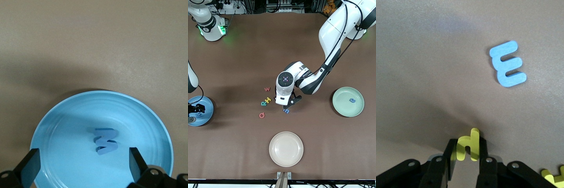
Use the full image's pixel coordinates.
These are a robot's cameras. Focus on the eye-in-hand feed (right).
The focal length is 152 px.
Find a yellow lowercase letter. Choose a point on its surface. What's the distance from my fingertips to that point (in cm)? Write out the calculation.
Where the fingertips would meet: at (467, 153), depth ≈ 16.4 cm
Yellow lowercase letter: at (469, 144), depth ≈ 14.8 cm
Forward = object depth - fingertip depth = 14.8 - 16.4 = -1.6 cm
Right of the fingertips ≈ 0.4 cm
Down from the fingertips ≈ -1.4 cm
Distance = √(forward² + right² + down²) = √((-1.6)² + 0.4² + (-1.4)²) = 2.2 cm
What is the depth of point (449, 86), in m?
0.142
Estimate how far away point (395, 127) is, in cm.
15.4
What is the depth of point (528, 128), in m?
0.150
